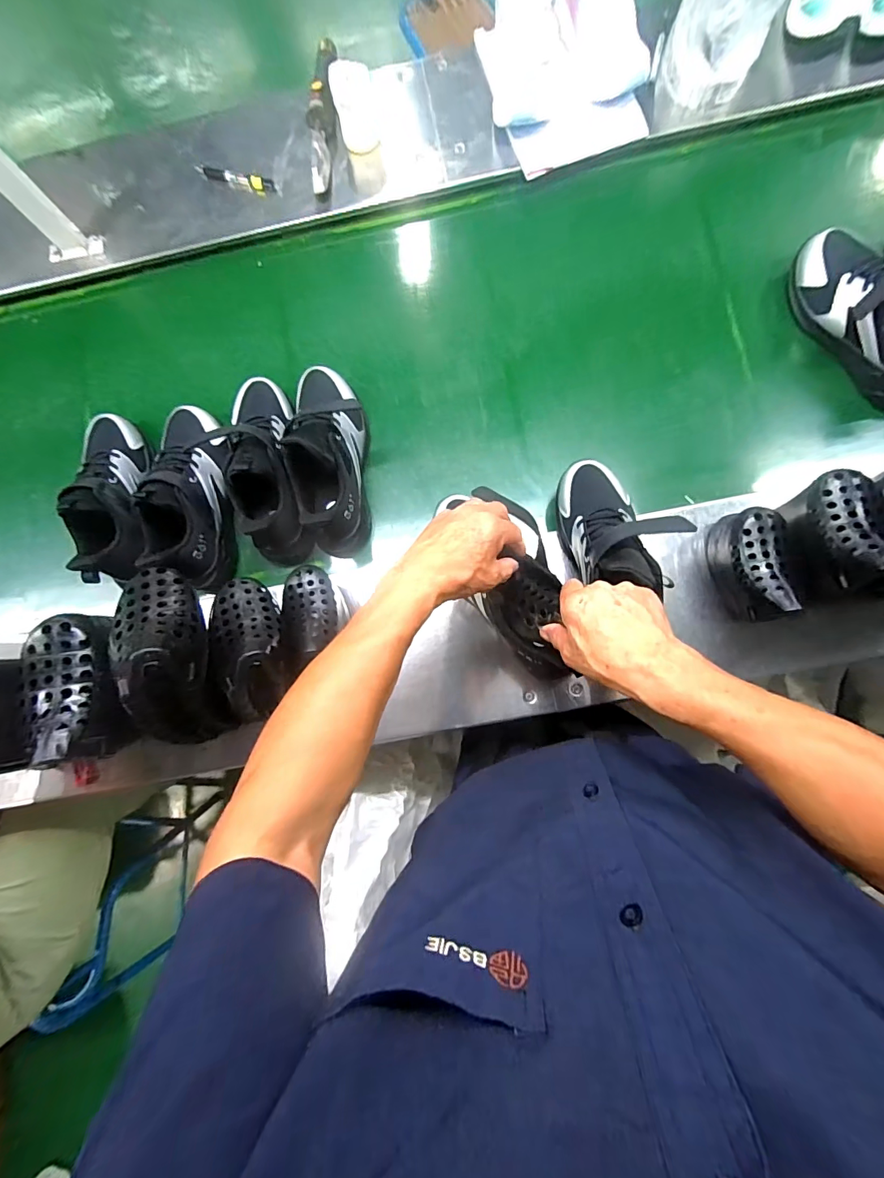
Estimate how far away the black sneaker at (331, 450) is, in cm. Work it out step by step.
Opposite edges: (324, 366), (329, 556)
Actual size across the line of sight ≈ 25.9 cm
Apparent size = sqrt((329 - 324)^2 + (556 - 366)^2) = 190 px
Focal length ≈ 450 px
Depth = focal length * actual size / apparent size = 450 * 25.9 / 190 = 61.3 cm
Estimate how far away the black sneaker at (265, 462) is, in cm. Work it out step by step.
Opposite edges: (250, 378), (281, 567)
Actual size across the line of sight ≈ 26.5 cm
Apparent size = sqrt((281 - 250)^2 + (567 - 378)^2) = 192 px
Depth = focal length * actual size / apparent size = 450 * 26.5 / 192 = 62.1 cm
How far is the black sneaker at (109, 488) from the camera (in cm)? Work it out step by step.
Opposite edges: (109, 413), (95, 583)
Actual size across the line of sight ≈ 23.1 cm
Apparent size = sqrt((109 - 95)^2 + (583 - 413)^2) = 171 px
Depth = focal length * actual size / apparent size = 450 * 23.1 / 171 = 60.8 cm
